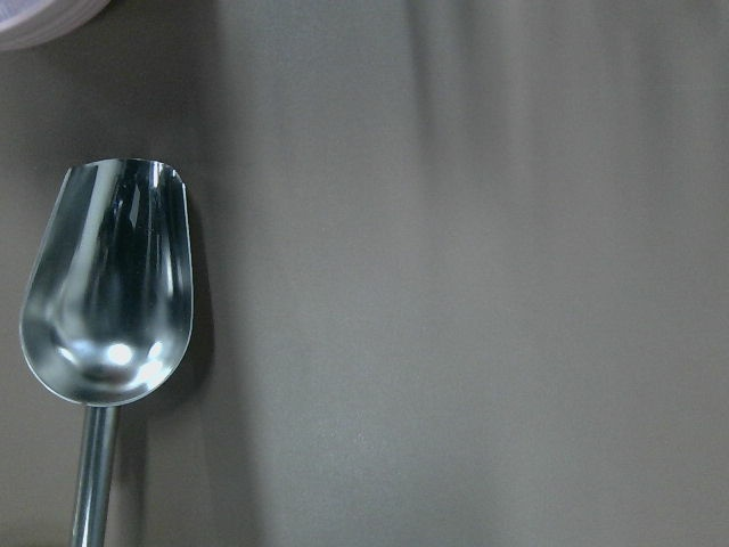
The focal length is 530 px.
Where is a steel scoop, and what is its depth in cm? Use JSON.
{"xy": [108, 296], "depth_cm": 30.7}
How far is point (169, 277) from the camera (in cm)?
31.9
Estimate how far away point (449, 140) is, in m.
0.34
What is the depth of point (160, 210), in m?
0.32
